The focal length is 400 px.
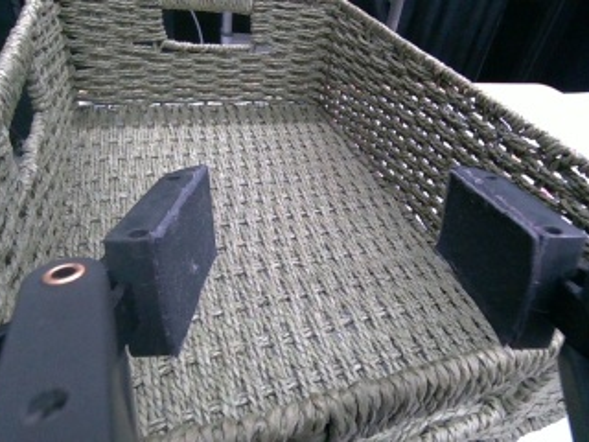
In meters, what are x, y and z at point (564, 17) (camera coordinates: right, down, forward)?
(0.845, -0.638, 1.214)

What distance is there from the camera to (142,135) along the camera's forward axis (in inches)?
14.33

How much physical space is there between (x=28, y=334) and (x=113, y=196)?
25.7cm

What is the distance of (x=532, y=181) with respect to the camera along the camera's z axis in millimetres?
216

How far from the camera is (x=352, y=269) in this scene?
0.888ft

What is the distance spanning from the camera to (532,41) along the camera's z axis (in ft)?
4.223

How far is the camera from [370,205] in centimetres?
32.9

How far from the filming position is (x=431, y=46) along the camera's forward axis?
2167mm

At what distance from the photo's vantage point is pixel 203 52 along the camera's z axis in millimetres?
384

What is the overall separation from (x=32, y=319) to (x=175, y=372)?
0.152m

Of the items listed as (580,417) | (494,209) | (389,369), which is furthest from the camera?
(389,369)

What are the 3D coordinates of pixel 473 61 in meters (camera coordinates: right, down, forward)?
(1.035, -0.918, 2.257)

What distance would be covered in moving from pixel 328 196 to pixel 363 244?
61 mm

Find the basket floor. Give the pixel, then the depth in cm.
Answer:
(286, 229), 29.3 cm

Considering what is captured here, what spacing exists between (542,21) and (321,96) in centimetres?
121.2

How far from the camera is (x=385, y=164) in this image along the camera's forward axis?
1.147ft

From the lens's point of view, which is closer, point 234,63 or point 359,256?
point 359,256

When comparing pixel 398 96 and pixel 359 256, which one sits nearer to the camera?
pixel 359 256
